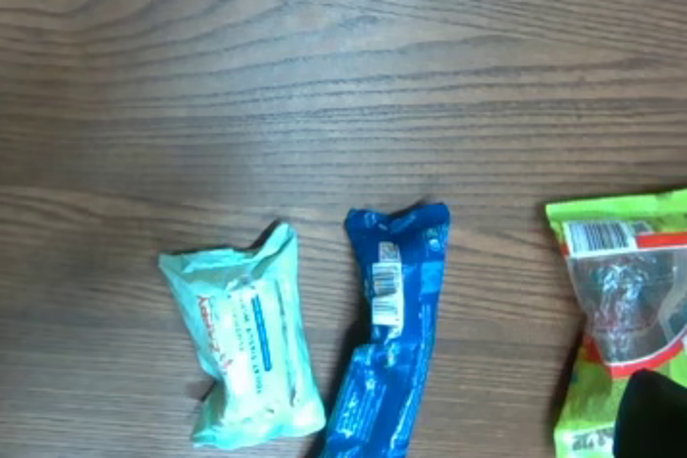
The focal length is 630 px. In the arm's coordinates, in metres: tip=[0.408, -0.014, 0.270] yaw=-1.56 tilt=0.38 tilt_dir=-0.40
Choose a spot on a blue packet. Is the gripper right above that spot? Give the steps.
Blue packet: at (396, 240)
Going straight down, the gripper lands at: (200, 190)
Error right in the picture: about 0.112 m
Error up in the picture: about -0.028 m
Picture right, in the arm's axes = (cos(yaw), sin(yaw)) = (cos(-1.56), sin(-1.56)) = (0.011, -1.000)
Picture up, in the arm's axes = (-sin(yaw), cos(yaw)) = (1.000, 0.011)
Move = error right * picture right + error up * picture up = 0.112 * (0.011, -1.000) + (-0.028) * (1.000, 0.011) = (-0.027, -0.112) m
Goal = tip + move = (0.408, -0.014) + (-0.027, -0.112) = (0.381, -0.126) m
Distance to move = sqrt((-0.027)^2 + (-0.112)^2) = 0.115 m
Lined up (within 0.02 m)? 0.115 >= 0.02, so no
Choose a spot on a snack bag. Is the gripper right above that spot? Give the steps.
Snack bag: at (232, 285)
Going straight down, the gripper lands at: (200, 190)
Error right in the picture: about 0.015 m
Error up in the picture: about -0.048 m
Picture right, in the arm's axes = (cos(yaw), sin(yaw)) = (cos(-1.56), sin(-1.56)) = (0.011, -1.000)
Picture up, in the arm's axes = (-sin(yaw), cos(yaw)) = (1.000, 0.011)
Move = error right * picture right + error up * picture up = 0.015 * (0.011, -1.000) + (-0.048) * (1.000, 0.011) = (-0.048, -0.016) m
Goal = tip + move = (0.408, -0.014) + (-0.048, -0.016) = (0.360, -0.030) m
Distance to move = sqrt((-0.048)^2 + (-0.016)^2) = 0.051 m
Lined up (within 0.02 m)? 0.051 >= 0.02, so no
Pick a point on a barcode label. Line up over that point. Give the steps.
Barcode label: at (597, 238)
Going straight down, the gripper lands at: (200, 190)
Error right in the picture: about 0.247 m
Error up in the picture: about -0.032 m
Picture right, in the arm's axes = (cos(yaw), sin(yaw)) = (cos(-1.56), sin(-1.56)) = (0.011, -1.000)
Picture up, in the arm's axes = (-sin(yaw), cos(yaw)) = (1.000, 0.011)
Move = error right * picture right + error up * picture up = 0.247 * (0.011, -1.000) + (-0.032) * (1.000, 0.011) = (-0.029, -0.247) m
Goal = tip + move = (0.408, -0.014) + (-0.029, -0.247) = (0.379, -0.261) m
Distance to move = sqrt((-0.029)^2 + (-0.247)^2) = 0.249 m
Already lined up (within 0.02 m)? 0.249 >= 0.02, so no
